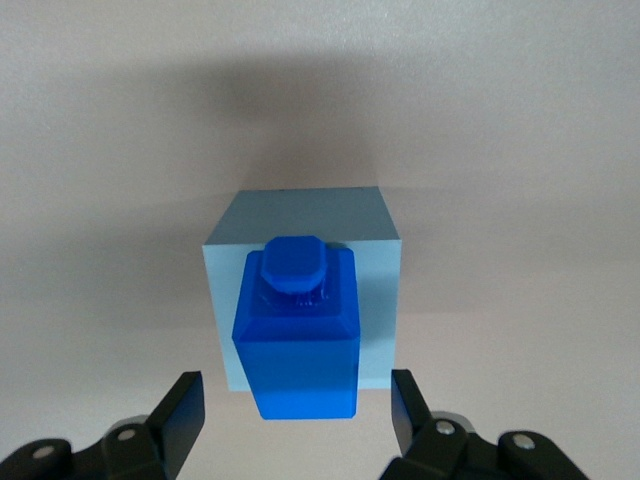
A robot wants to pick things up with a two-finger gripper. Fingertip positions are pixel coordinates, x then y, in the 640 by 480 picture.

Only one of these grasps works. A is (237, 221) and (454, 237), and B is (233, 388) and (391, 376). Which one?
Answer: B

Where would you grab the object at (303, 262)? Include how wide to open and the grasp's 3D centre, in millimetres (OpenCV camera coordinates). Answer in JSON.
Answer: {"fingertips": [[210, 347], [400, 347]], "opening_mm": 88, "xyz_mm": [-9, 49, 177]}

